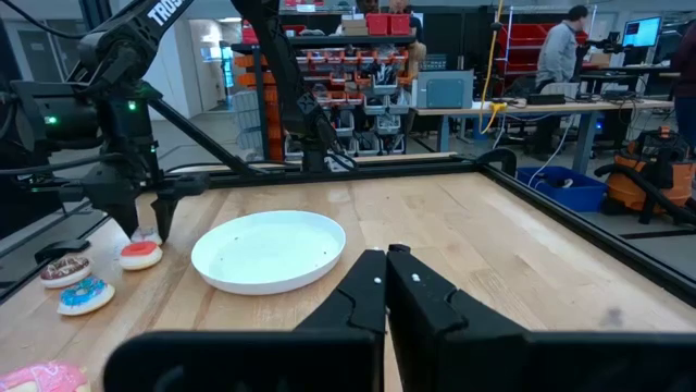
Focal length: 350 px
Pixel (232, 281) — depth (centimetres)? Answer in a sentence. Pixel (232, 281) is at a depth of 37.9 centimetres.
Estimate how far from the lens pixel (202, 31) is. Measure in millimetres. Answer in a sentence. Along the camera's viewing axis, pixel (202, 31) is 4557 millimetres out.
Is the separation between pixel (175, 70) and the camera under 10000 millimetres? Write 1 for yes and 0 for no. 1
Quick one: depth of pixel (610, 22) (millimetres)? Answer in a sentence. The range from the camera to pixel (610, 22) is 3854 millimetres.
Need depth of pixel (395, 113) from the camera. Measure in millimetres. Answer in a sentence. Relative to the camera, pixel (395, 113) sits at a depth of 2276 millimetres.
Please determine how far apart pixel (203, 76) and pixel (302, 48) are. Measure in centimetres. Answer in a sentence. A string stretched from pixel (203, 76) to pixel (302, 48) would measure 295.7 centimetres.
